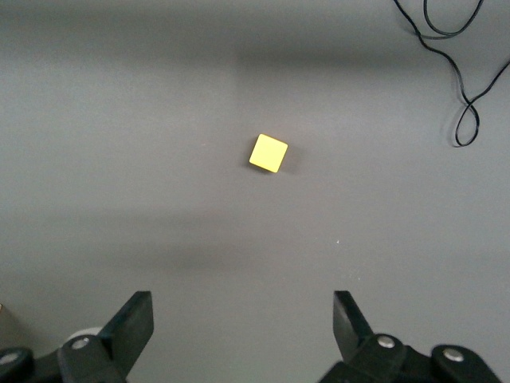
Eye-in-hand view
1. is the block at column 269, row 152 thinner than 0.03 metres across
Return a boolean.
false
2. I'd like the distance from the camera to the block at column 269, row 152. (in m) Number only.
0.512
